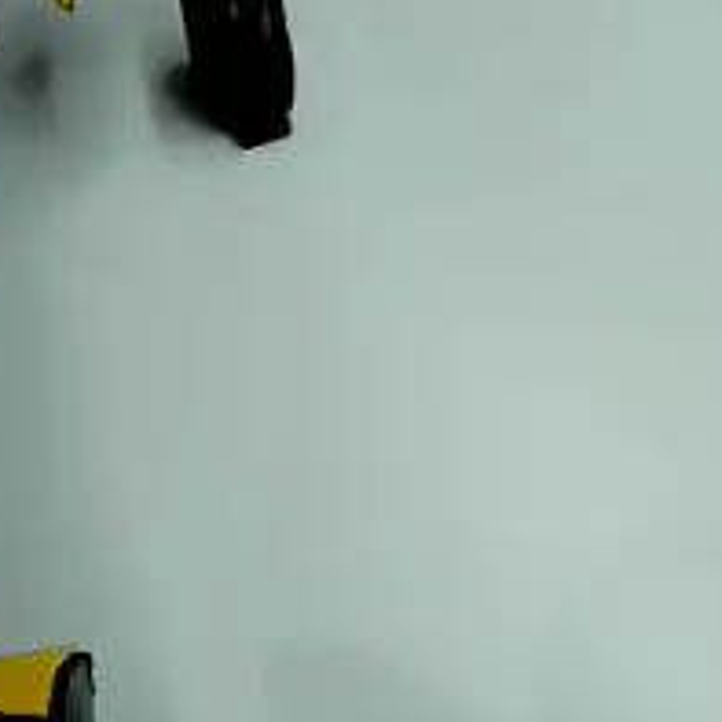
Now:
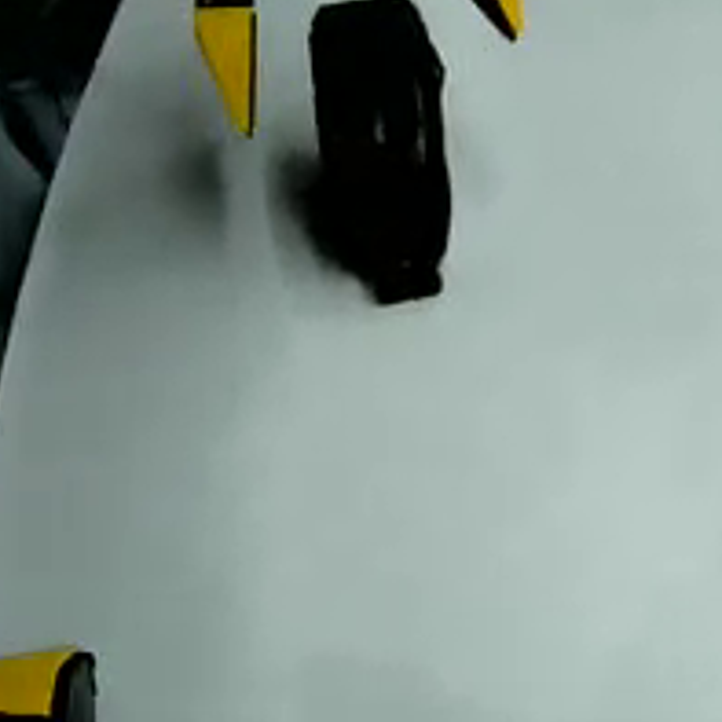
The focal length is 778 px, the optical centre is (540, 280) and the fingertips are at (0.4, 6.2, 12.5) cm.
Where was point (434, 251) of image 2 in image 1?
[284, 102]
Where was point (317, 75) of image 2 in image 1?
out of view
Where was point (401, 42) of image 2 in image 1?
out of view
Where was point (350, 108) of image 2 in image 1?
out of view
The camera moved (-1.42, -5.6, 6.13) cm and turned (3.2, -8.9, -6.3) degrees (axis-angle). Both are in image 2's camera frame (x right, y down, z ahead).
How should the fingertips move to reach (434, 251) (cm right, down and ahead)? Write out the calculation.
Match in image 1: (284, 102)
Lens distortion: too large to triangulate
Estimated depth: about 27.0 cm
Right of the camera = (x - centre x) * depth / focal length = (434 - 540) * 27.0 / 778 = -3.7 cm
Down from the camera = (y - centre y) * depth / focal length = (251 - 280) * 27.0 / 778 = -1.0 cm
From the fingertips = (right, down, depth) - fingertips = (-3.7, -1.0, 27.0) - (0.4, 6.2, 12.5) = (-4.1, -7.2, 14.5) cm
Would the fingertips close on that exact spot? no
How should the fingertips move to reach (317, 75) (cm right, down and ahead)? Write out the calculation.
Match in image 1: out of view, so can't triangulate
Estimated depth: about 26.7 cm
Right of the camera: about -8.1 cm
Down from the camera: about -7.4 cm
From the fingertips = (right, down, depth) - fingertips = (-8.1, -7.4, 26.7) - (0.4, 6.2, 12.5) = (-8.5, -13.6, 14.2) cm
Would the fingertips close on that exact spot? no
